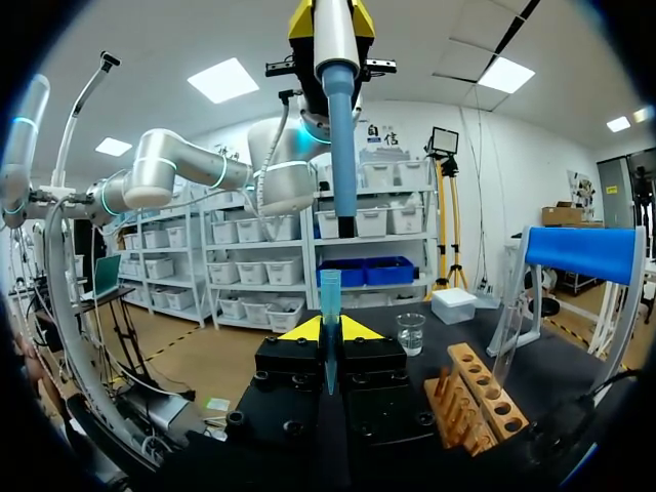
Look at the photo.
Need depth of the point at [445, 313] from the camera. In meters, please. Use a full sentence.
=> The point at [445, 313] lies at roughly 0.53m from the camera.
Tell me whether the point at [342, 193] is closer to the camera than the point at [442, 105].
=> Yes.
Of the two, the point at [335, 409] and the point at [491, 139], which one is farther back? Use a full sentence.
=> Of the point at [335, 409] and the point at [491, 139], the one with the larger depth is the point at [491, 139].
